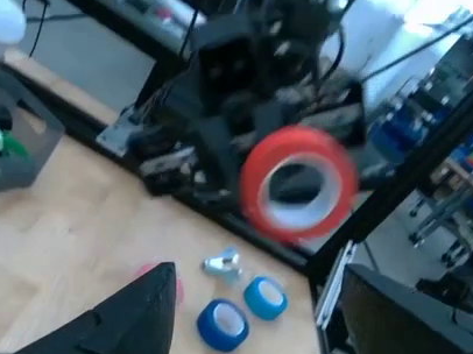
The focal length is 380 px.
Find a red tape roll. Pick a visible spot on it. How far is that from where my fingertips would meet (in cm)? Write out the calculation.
Where the fingertips would meet: at (255, 274), depth ~ 11.0 cm
Red tape roll: at (302, 146), depth ~ 19.7 cm
Ahead = object depth - fingertip depth = 19.7 - 11.0 = 8.7 cm
Right of the fingertips ~ 3.2 cm
Down from the fingertips ~ -5.2 cm
Distance = sqrt(ahead**2 + right**2 + down**2) = sqrt(8.7**2 + 3.2**2 + (-5.2)**2) = 10.6 cm
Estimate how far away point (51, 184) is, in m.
0.489
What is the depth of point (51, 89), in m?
0.655
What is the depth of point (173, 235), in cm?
55.6
